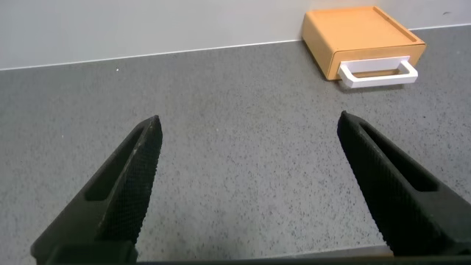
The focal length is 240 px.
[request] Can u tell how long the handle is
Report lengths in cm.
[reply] 15.0 cm.
